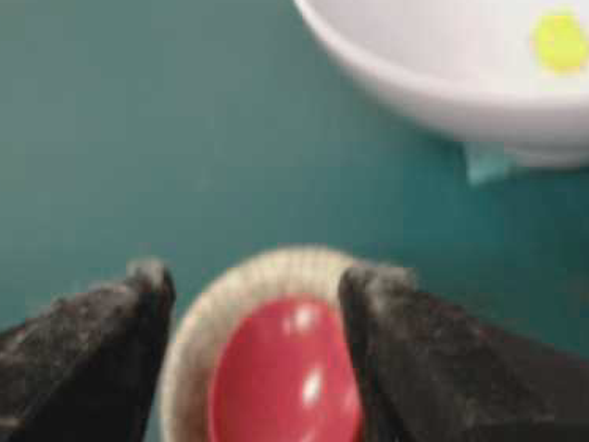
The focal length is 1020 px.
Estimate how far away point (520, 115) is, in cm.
24.1
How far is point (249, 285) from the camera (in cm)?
27.1
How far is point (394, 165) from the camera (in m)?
0.325
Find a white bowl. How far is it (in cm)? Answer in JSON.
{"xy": [437, 8], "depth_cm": 33.9}
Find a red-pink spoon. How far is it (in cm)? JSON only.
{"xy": [284, 417], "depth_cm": 24.5}
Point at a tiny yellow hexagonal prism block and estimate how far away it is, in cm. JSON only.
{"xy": [558, 41], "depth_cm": 31.0}
